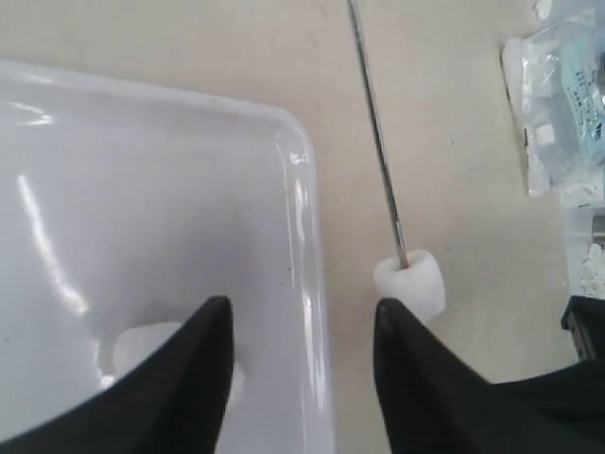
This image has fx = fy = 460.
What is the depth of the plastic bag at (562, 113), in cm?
64.1
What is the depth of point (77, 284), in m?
0.181
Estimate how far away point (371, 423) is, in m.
0.318
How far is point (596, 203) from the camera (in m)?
0.751
